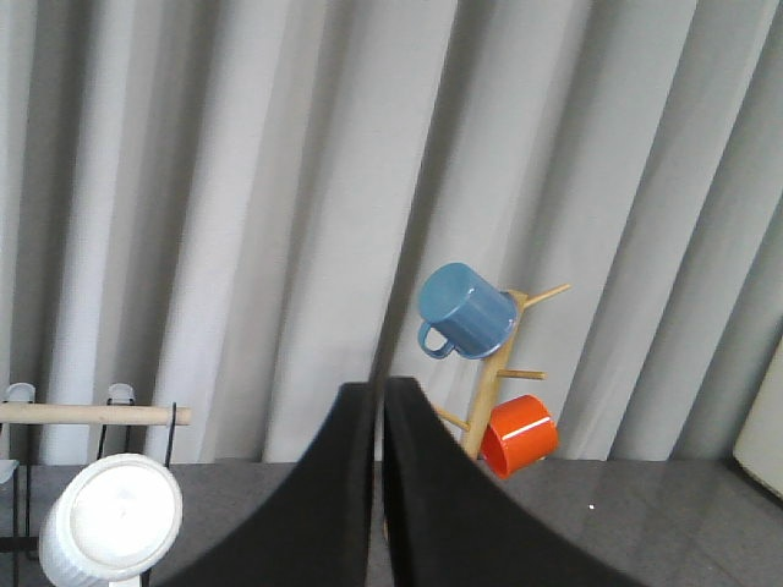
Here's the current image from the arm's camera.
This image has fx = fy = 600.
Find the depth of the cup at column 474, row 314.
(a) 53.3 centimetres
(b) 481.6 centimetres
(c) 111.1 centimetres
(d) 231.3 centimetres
(a)

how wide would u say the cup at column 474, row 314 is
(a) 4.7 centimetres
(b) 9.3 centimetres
(b)

